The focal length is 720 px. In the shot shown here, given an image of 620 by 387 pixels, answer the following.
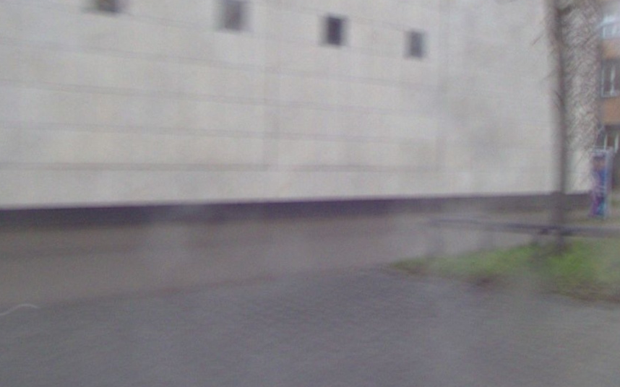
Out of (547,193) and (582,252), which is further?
(547,193)

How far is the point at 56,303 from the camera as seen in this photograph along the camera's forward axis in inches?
445

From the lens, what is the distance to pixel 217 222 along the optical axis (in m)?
12.4

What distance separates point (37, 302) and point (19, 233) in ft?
4.91

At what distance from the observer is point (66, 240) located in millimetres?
9338

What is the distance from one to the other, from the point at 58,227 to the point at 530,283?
6.97 metres

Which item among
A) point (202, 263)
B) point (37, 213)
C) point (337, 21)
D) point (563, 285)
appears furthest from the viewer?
point (337, 21)

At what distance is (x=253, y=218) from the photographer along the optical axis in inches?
514

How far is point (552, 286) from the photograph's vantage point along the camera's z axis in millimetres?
7385

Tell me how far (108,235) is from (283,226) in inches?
124

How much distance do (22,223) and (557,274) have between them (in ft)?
25.4

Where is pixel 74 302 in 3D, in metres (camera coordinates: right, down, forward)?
(-3.73, 1.66, 11.46)

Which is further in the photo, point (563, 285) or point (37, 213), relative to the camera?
point (37, 213)

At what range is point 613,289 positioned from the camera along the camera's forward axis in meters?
7.49

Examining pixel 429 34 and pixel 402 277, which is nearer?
pixel 402 277

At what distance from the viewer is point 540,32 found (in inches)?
734

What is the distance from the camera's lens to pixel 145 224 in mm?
11691

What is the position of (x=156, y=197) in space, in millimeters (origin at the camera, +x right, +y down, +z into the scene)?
(-2626, 60, 12277)

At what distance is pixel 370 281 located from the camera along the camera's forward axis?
7.49 m

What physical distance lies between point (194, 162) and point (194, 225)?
4.70ft

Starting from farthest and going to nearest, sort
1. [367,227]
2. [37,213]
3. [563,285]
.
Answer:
[367,227] > [37,213] > [563,285]

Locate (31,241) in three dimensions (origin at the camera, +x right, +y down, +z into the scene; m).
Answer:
(-3.56, 0.59, 9.22)

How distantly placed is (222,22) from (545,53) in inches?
385
